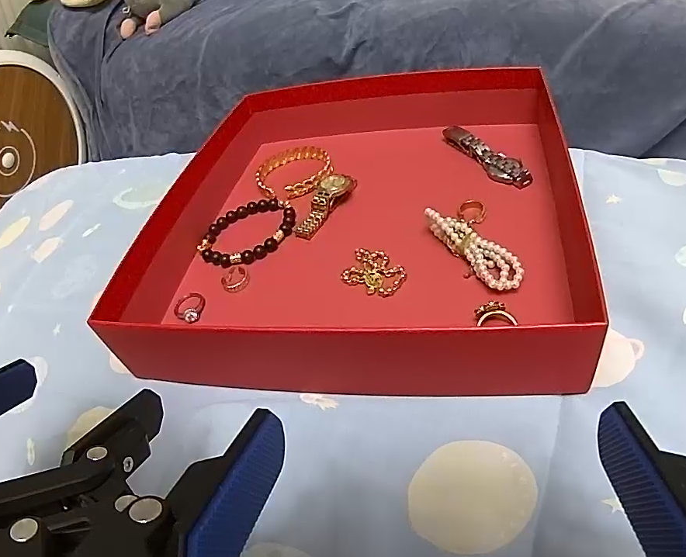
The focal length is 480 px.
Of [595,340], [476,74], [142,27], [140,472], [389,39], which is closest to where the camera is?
[595,340]

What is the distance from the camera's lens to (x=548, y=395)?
0.618 feet

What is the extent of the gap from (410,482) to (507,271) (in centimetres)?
11.7

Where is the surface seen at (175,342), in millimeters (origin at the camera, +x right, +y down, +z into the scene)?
(-78, 29, 211)

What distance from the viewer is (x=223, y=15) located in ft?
2.862

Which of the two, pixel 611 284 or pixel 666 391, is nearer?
pixel 666 391

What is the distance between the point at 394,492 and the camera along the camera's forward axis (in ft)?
0.586

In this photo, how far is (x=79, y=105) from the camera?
1.048m

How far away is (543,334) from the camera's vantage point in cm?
15.8

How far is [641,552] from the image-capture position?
13.0 centimetres

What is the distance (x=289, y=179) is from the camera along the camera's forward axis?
35.5 centimetres

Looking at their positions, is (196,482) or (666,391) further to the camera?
(666,391)

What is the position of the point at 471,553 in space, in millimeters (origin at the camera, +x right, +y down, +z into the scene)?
(43, 103, 152)

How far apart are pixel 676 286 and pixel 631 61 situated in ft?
1.837

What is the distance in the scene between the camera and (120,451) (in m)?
0.131

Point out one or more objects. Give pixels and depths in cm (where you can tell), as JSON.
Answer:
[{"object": "red tray", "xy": [360, 366], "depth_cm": 19.4}, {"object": "pearl bracelet", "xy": [476, 250]}, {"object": "gold watch", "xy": [325, 203], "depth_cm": 30.5}]

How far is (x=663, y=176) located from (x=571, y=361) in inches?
7.13

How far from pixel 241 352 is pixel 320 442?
5.2cm
